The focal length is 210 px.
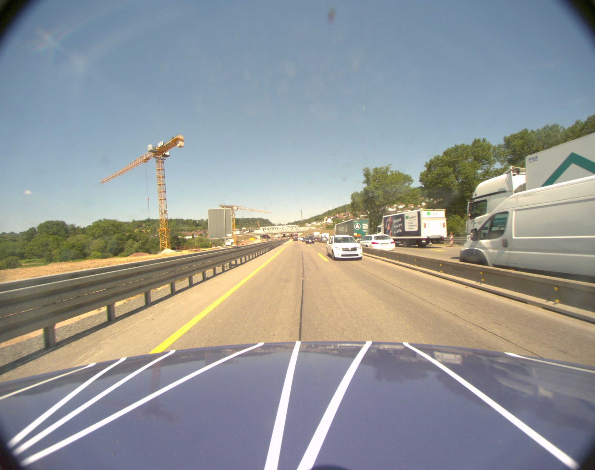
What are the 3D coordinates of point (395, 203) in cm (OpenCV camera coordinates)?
(2874, -995, 6195)

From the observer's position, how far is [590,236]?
371 cm

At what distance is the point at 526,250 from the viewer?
4.76 meters

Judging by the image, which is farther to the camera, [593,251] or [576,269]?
[576,269]

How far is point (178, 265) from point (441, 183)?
67.0 meters

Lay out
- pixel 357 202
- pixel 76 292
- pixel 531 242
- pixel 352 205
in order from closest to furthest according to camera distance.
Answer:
pixel 76 292 < pixel 531 242 < pixel 357 202 < pixel 352 205

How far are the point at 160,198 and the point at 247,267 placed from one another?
240 feet

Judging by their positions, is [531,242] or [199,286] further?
[199,286]

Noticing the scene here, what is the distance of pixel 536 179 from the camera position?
23.3ft

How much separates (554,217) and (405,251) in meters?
14.6

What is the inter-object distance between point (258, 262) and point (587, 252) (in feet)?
43.3

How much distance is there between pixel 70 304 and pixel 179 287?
4490 millimetres

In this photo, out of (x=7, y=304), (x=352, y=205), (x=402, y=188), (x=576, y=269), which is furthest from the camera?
(x=352, y=205)

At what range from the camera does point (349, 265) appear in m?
11.0

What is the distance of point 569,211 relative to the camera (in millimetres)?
4016

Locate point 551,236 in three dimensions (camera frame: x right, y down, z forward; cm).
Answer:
(519, -1, 428)

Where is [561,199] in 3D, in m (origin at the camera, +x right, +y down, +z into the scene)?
(5.26, -0.76, 4.19)

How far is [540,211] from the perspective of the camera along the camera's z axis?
451 centimetres

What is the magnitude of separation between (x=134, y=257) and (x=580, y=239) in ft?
171

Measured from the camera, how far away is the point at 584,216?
380 centimetres

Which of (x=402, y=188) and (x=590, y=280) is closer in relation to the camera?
(x=590, y=280)

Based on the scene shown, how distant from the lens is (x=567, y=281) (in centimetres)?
406

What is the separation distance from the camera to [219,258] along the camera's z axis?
9.53 meters
